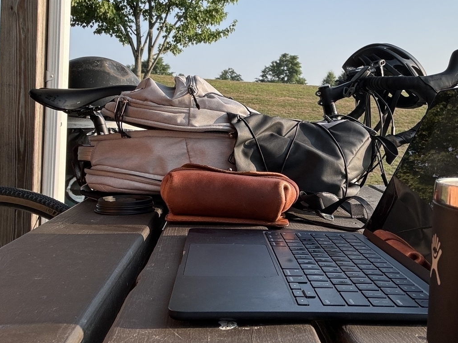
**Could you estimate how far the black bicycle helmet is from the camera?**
53.9 in

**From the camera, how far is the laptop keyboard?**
22.8 in

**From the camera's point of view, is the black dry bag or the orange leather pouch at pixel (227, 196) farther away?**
the black dry bag

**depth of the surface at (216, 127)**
37.4 in

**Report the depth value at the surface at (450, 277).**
14.8 in

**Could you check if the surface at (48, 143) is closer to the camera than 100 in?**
yes

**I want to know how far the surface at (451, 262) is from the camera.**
14.8 in

